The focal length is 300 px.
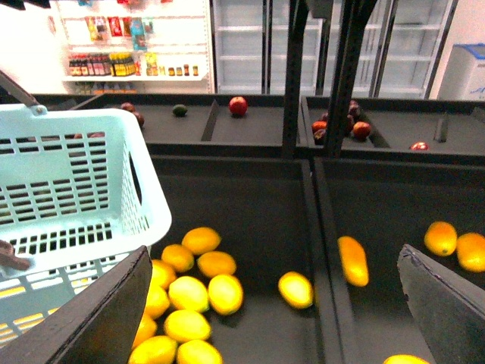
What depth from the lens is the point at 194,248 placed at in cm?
61.6

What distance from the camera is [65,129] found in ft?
1.472

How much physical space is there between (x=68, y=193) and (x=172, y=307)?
27.0 centimetres

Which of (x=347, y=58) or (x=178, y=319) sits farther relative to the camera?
(x=347, y=58)

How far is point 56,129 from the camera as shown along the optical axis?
0.446 meters

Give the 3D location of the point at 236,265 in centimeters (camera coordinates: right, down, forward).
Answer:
(-1.5, 17.6, 67.0)

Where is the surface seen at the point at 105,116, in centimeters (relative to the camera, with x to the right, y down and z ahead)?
(-20.6, -10.4, 44.8)

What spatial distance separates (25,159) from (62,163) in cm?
4.8

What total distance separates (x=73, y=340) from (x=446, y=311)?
9.1cm

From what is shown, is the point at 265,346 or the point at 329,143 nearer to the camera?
the point at 265,346

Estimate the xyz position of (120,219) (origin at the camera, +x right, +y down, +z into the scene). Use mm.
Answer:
(-217, 61, 532)

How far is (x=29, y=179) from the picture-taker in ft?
1.541

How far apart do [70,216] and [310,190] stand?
0.573 meters

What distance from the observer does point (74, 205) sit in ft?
1.677

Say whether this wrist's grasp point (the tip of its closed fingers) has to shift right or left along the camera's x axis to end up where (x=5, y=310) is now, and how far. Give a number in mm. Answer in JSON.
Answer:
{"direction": "left", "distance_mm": 235}

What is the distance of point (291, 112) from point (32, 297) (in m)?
0.771

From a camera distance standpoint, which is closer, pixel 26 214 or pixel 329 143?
pixel 26 214

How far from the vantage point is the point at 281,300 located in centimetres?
60.6

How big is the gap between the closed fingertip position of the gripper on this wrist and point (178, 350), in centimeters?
45.1

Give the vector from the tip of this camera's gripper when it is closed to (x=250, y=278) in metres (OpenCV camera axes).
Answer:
(0.008, 0.175, 0.547)

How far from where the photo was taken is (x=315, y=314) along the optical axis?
21.60 inches

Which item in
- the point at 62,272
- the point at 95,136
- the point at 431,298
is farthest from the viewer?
the point at 95,136

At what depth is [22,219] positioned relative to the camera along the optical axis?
0.500 m

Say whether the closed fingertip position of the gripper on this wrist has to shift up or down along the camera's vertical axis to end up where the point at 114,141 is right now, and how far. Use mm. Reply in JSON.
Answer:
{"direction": "up", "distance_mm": 92}

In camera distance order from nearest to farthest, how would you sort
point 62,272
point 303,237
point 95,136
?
1. point 62,272
2. point 95,136
3. point 303,237

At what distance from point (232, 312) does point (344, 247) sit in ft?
0.906

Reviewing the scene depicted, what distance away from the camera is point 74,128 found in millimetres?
450
